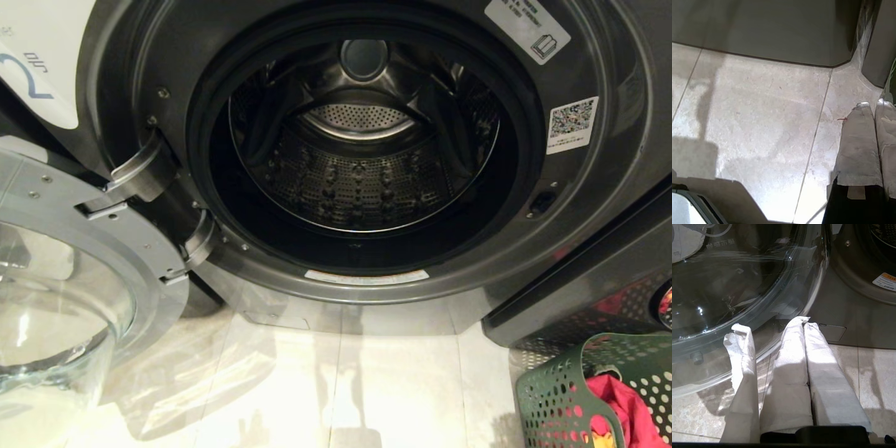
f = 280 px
* **depth margin pixel (785, 195) over pixel (777, 0):** 139mm
* **d(pixel (785, 195), pixel (796, 85)):** 270mm
* **pixel (682, 40) z distance from camera:** 757mm
* **distance between pixel (697, 182) and pixel (682, 40):** 341mm
* **lens-to-pixel (829, 105) distance:** 699mm
* **pixel (796, 85) depth (from camera):** 727mm
* **camera depth of pixel (700, 38):** 724mm
* **depth of pixel (697, 182):** 688mm
